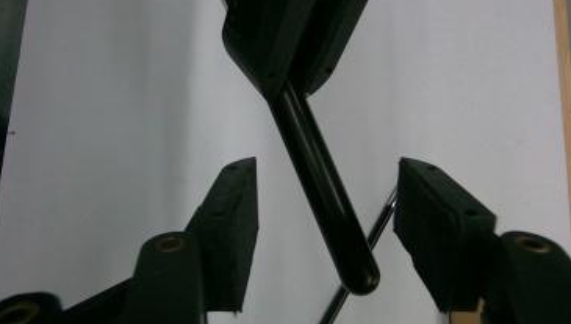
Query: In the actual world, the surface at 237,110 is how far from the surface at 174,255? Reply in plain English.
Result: Close to 0.139 meters.
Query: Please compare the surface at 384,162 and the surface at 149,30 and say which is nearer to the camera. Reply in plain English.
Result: That's the surface at 149,30.
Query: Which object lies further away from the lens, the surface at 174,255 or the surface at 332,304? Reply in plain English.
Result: the surface at 332,304
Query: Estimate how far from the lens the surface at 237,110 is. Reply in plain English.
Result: Roughly 0.194 meters from the viewpoint.
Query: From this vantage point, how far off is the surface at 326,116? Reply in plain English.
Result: Approximately 0.223 meters.
